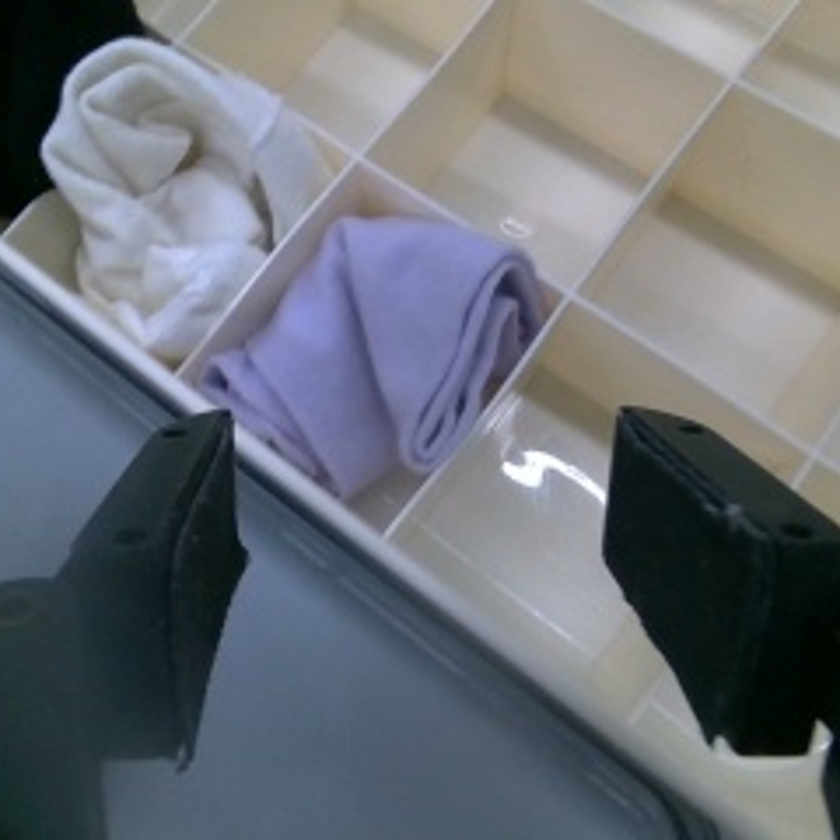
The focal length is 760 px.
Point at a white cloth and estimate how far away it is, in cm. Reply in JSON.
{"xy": [183, 166], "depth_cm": 18.8}
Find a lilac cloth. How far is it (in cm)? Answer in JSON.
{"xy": [404, 320], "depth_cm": 15.9}
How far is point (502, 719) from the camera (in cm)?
18.7
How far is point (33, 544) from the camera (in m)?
0.21
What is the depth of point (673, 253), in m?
0.21
